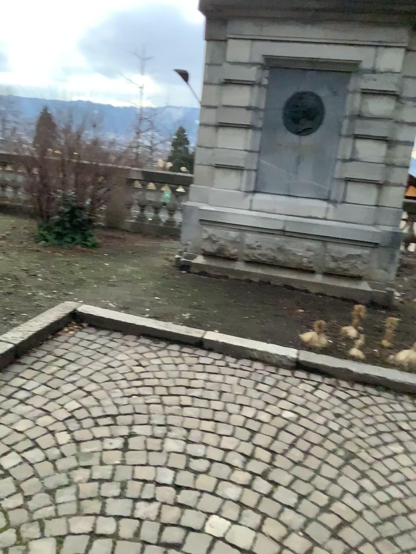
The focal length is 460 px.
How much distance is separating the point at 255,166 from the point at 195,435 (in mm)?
3257

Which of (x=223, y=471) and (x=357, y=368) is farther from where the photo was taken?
(x=357, y=368)

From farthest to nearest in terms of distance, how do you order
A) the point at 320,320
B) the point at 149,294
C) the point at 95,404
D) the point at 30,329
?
the point at 149,294
the point at 320,320
the point at 30,329
the point at 95,404

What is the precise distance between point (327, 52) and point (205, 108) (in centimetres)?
132

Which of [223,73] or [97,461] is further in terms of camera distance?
[223,73]

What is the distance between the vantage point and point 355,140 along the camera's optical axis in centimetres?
458

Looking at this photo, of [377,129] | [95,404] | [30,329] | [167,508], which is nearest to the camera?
[167,508]

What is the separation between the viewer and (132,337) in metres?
3.52

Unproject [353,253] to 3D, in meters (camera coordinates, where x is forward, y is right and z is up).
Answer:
(4.79, 1.53, 0.19)

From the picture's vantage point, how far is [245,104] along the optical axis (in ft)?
15.7

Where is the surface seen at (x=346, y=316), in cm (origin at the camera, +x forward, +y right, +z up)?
(400, 122, -39)

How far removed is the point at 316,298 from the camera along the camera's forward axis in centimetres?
459

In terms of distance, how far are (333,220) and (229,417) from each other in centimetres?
282

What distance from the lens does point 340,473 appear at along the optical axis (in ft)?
7.45

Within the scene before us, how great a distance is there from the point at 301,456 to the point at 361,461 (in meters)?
0.33

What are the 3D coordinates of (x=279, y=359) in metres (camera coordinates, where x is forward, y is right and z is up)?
(3.35, 0.53, -0.65)

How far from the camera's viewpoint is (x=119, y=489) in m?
2.00

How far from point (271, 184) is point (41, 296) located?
2.63 m

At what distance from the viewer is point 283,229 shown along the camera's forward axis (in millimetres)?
4867

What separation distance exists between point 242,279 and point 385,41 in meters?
2.70

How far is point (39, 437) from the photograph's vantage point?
2.27 m

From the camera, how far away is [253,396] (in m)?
2.88
